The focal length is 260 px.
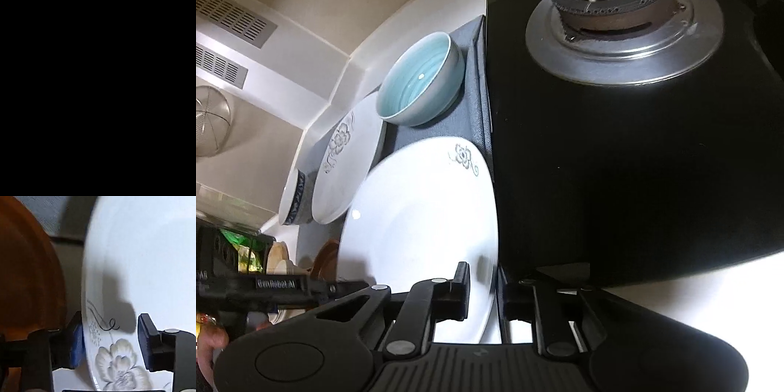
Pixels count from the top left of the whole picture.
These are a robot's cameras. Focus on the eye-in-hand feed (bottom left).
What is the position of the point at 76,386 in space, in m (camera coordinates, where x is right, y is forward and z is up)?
(-0.015, 0.169, -0.061)

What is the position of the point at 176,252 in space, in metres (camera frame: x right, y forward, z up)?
(0.060, 0.196, 0.031)

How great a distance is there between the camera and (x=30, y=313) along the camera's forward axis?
154mm

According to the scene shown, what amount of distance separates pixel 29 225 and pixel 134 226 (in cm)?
7.0

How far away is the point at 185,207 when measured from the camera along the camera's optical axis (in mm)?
194

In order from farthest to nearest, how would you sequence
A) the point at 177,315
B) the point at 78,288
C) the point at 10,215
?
the point at 177,315, the point at 78,288, the point at 10,215

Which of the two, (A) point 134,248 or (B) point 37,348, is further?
(A) point 134,248

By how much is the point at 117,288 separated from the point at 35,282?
52mm

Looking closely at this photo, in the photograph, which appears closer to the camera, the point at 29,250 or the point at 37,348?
the point at 37,348

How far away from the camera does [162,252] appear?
0.191 metres

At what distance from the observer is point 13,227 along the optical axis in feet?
0.495

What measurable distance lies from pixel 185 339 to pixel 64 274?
9.4 centimetres

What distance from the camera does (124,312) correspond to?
0.175 m

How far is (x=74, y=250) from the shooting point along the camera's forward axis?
0.563ft

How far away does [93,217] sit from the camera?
0.497 ft

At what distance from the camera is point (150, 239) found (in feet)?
0.608
